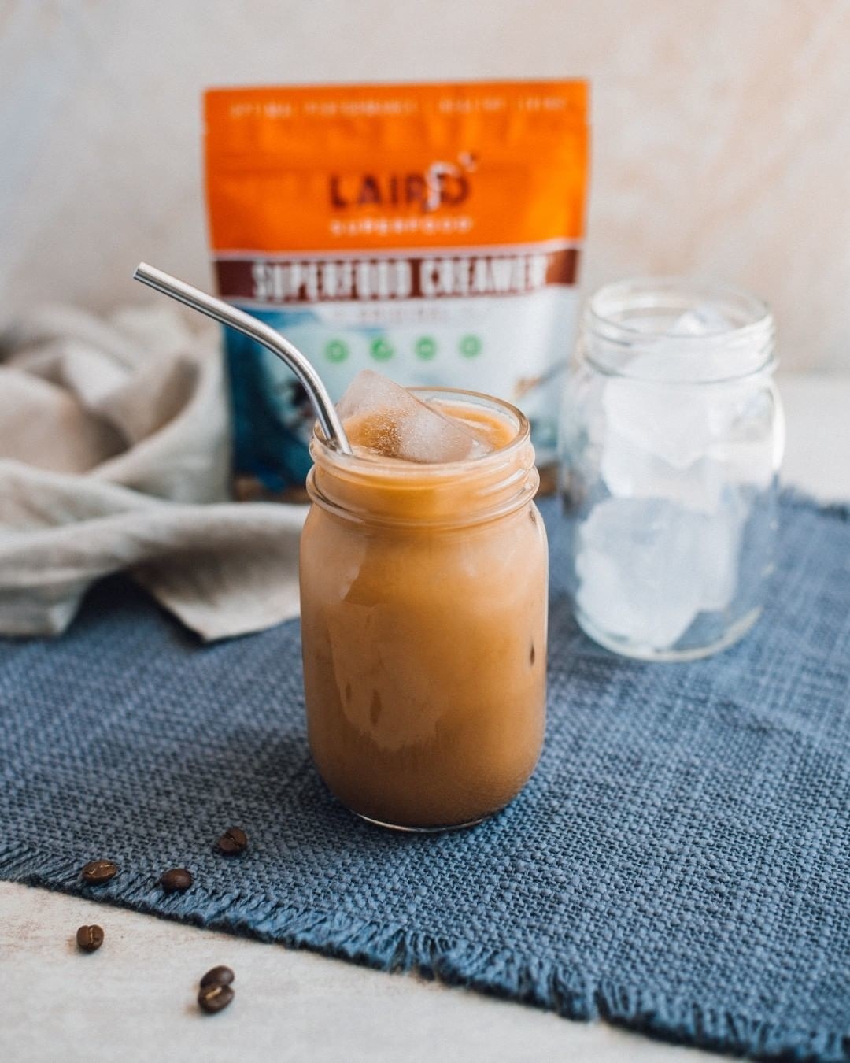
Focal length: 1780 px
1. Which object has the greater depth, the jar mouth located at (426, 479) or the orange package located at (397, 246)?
orange package
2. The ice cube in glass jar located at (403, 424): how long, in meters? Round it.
0.05
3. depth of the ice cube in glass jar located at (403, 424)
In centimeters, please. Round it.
59
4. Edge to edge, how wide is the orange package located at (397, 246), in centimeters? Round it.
18
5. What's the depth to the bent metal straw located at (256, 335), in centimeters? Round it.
57
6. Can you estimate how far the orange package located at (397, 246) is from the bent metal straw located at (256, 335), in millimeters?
254
